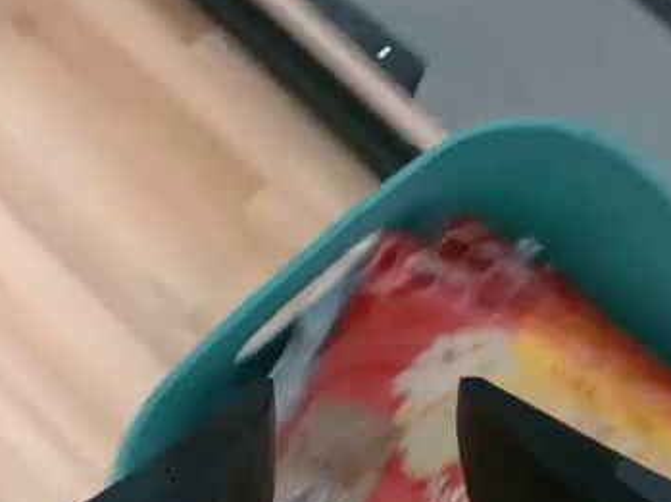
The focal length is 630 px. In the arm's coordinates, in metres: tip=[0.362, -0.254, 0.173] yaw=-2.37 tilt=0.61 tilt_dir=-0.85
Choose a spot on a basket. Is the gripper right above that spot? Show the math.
Basket: at (535, 175)
Spot straight below the gripper: (350, 421)
Gap right in the picture ≈ 0.060 m
Gap up in the picture ≈ 0.077 m
Picture right, in the arm's axes = (cos(yaw), sin(yaw)) = (cos(-2.37), sin(-2.37)) = (-0.717, -0.697)
Picture up, in the arm's axes = (-sin(yaw), cos(yaw)) = (0.697, -0.717)
Move = gap right · picture right + gap up · picture up = 0.060 · (-0.717, -0.697) + 0.077 · (0.697, -0.717) = (0.011, -0.097) m
Target = tip + move = (0.362, -0.254) + (0.011, -0.097) = (0.373, -0.351) m
Length of the move = √(0.011² + (-0.097)²) = 0.098 m
Lined up (within 0.02 m)? 0.098 ≥ 0.02, so no
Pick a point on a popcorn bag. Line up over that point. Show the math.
Popcorn bag: at (462, 310)
Spot straight below the gripper: (350, 421)
Gap right in the picture ≈ 0.035 m
Gap up in the picture ≈ 0.033 m
Picture right, in the arm's axes = (cos(yaw), sin(yaw)) = (cos(-2.37), sin(-2.37)) = (-0.717, -0.697)
Picture up, in the arm's axes = (-sin(yaw), cos(yaw)) = (0.697, -0.717)
Move = gap right · picture right + gap up · picture up = 0.035 · (-0.717, -0.697) + 0.033 · (0.697, -0.717) = (-0.002, -0.048) m
Target = tip + move = (0.362, -0.254) + (-0.002, -0.048) = (0.360, -0.302) m
Length of the move = √((-0.002)² + (-0.048)²) = 0.048 m
Lined up before the move (within 0.02 m)? 0.048 ≥ 0.02, so no
